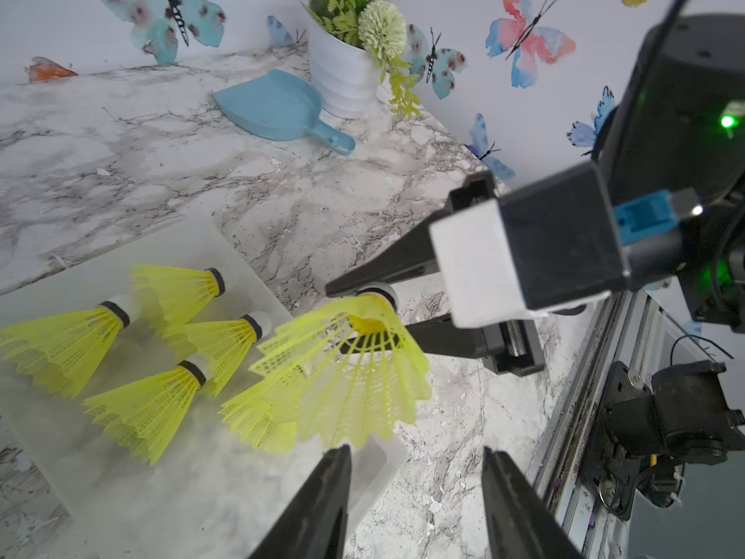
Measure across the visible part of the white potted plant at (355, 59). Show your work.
True size ≈ 13.5 cm
Endpoints: (310, 63), (401, 55)
Size in the image = sqrt((401 - 310)^2 + (63 - 55)^2) = 91 px
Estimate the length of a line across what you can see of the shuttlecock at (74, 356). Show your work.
True size ≈ 5.4 cm
Endpoints: (62, 314), (83, 388)
Size in the image = sqrt((83 - 62)^2 + (388 - 314)^2) = 77 px
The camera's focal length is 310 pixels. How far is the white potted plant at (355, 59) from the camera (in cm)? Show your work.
Distance from the camera = focal length * true size / size in the image = 310 * 13.5 / 91 = 46.0 cm
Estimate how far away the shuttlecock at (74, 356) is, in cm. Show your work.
Distance from the camera = focal length * true size / size in the image = 310 * 5.4 / 77 = 21.7 cm
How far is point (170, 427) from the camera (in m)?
0.232
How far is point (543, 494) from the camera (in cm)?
35.3
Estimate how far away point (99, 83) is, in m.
0.388
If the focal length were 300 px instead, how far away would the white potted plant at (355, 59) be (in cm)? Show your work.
Distance from the camera = focal length * true size / size in the image = 300 * 13.5 / 91 = 44.5 cm
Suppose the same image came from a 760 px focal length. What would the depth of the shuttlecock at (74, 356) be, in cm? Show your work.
Distance from the camera = focal length * true size / size in the image = 760 * 5.4 / 77 = 53.3 cm
